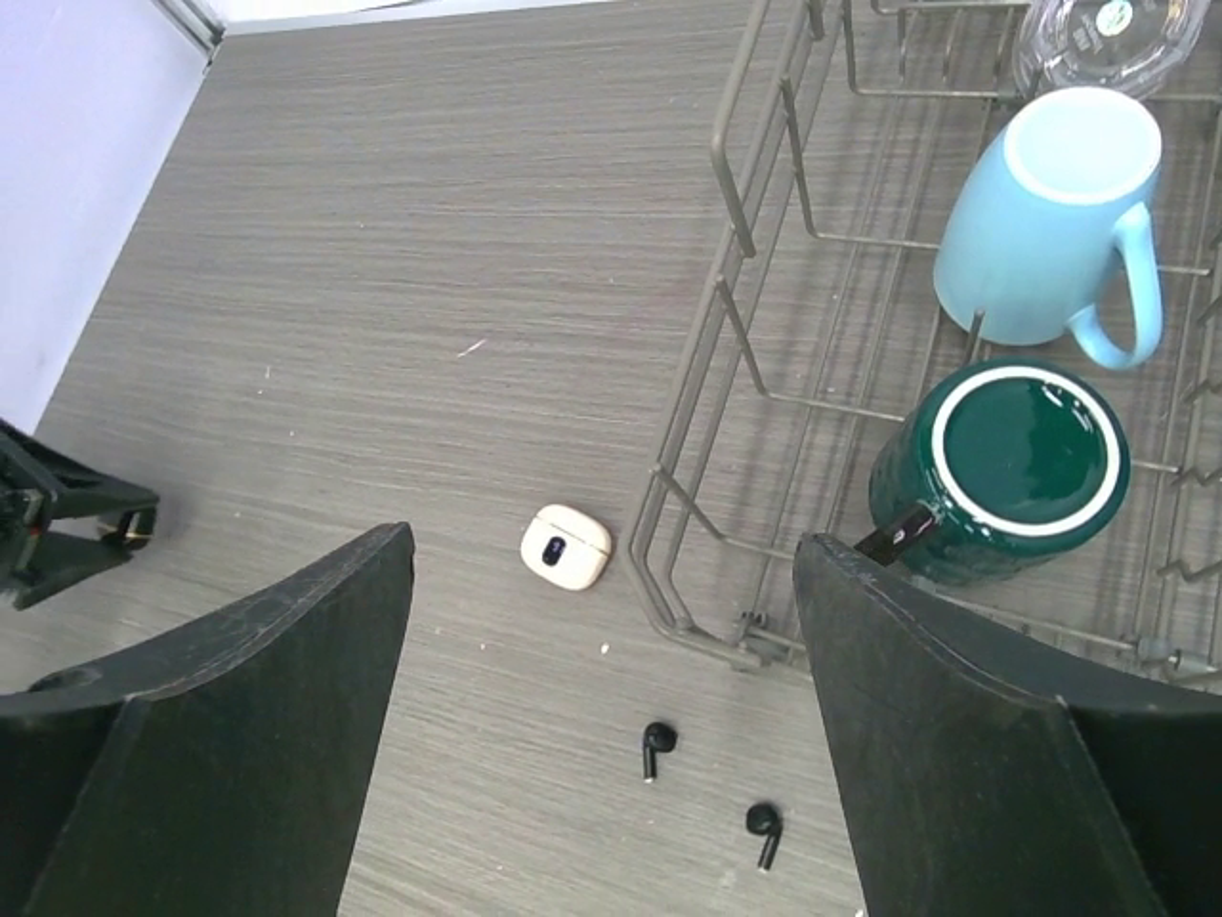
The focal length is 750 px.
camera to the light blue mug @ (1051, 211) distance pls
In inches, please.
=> 12.0 in
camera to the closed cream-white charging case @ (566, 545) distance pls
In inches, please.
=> 17.6 in
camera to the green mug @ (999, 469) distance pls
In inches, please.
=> 11.4 in
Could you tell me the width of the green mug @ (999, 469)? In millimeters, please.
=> 110 mm
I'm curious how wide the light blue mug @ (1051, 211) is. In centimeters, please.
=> 8.8 cm
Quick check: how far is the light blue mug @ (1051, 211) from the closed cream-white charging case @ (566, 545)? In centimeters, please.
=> 29.6 cm
